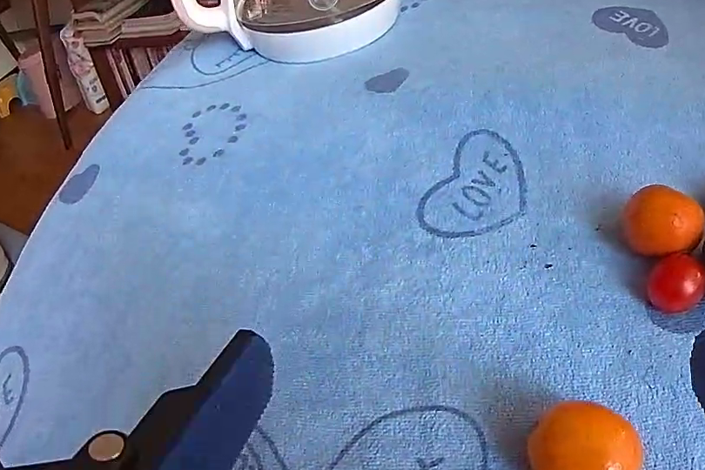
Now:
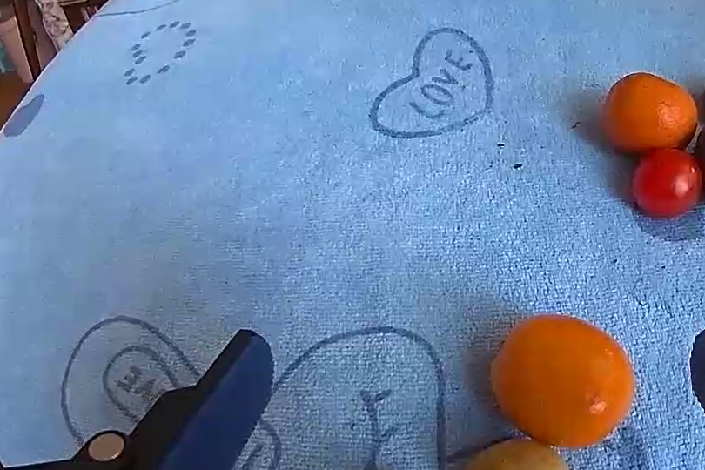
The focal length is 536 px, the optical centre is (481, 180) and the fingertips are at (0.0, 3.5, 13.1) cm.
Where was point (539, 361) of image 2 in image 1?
[566, 433]
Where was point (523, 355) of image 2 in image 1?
[552, 429]
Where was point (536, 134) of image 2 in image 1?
[564, 236]
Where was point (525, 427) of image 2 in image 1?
out of view
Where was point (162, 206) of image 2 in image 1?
[224, 288]
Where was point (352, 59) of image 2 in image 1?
[397, 158]
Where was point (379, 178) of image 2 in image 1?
[427, 275]
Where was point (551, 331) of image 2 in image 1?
[575, 410]
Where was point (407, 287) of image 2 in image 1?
[455, 372]
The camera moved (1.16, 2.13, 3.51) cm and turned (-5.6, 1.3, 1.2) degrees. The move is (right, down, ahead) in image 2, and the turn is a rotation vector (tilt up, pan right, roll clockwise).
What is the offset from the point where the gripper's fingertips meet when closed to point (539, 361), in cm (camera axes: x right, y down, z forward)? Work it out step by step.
Match in image 1: (566, 433)
Lens distortion: too large to triangulate
Depth by eye ≈ 13.8 cm
Right of the camera ≈ 1.6 cm
Down from the camera ≈ 4.9 cm
From the fingertips = (right, down, depth) - fingertips = (1.6, 4.9, 13.8) - (0.0, 3.5, 13.1) = (1.6, 1.4, 0.7) cm
Between the fingers? maybe
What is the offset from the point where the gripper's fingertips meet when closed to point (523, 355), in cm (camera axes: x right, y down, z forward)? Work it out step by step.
Match in image 1: (552, 429)
Lens distortion: too large to triangulate
Depth by eye ≈ 14.0 cm
Right of the camera = (x - centre x) × depth / focal length = (523 - 481) × 14.0 / 536 = 1.1 cm
Down from the camera = (y - centre y) × depth / focal length = (355 - 180) × 14.0 / 536 = 4.6 cm
From the fingertips = (right, down, depth) - fingertips = (1.1, 4.6, 14.0) - (0.0, 3.5, 13.1) = (1.1, 1.1, 0.9) cm
Between the fingers? maybe
